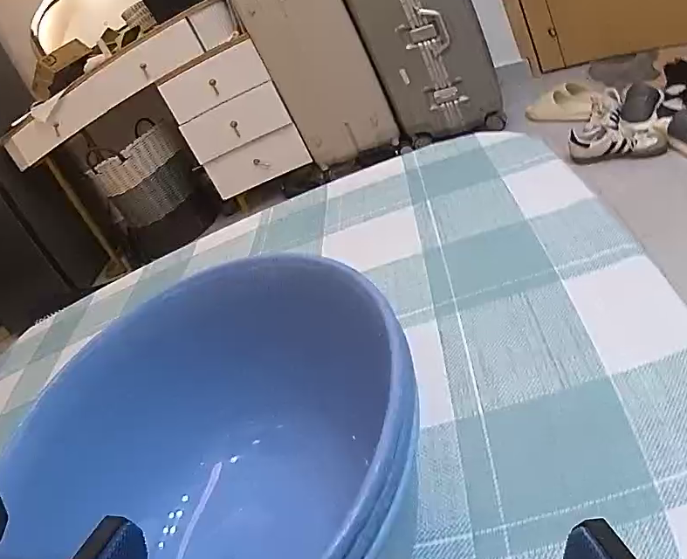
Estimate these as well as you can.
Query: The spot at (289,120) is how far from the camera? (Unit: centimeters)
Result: Roughly 191.3 centimeters from the viewpoint.
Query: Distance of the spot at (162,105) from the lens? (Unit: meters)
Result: Maybe 2.184 meters.
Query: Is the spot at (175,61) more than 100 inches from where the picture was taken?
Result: No.
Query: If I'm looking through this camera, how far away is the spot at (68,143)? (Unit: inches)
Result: It's 86.7 inches away.
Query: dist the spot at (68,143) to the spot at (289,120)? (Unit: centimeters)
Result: I'd say 110.1 centimeters.
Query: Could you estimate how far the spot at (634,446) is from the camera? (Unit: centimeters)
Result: About 20.5 centimeters from the camera.
